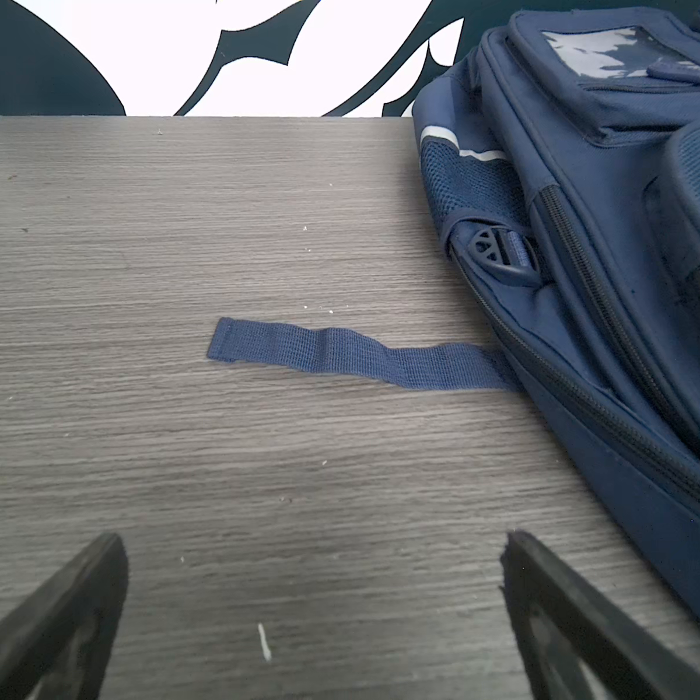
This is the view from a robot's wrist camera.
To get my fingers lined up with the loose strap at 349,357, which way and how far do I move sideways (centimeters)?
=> 2.3 cm to the right
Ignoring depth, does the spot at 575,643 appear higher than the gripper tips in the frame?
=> no
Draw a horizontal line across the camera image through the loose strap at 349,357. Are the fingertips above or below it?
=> below
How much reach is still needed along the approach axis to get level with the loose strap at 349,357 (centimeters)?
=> 11.1 cm
